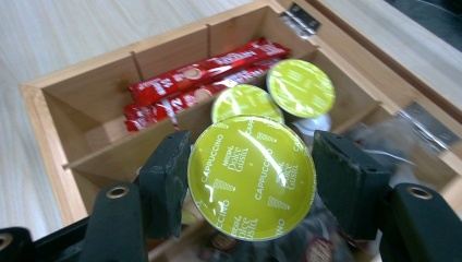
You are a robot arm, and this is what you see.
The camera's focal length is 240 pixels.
Confirm or deny: the green-lidded capsule is wider than 76 millimetres. Yes or no? Answer: No
Compute the depth of the green-lidded capsule in camera coordinates. Answer: Approx. 82 millimetres
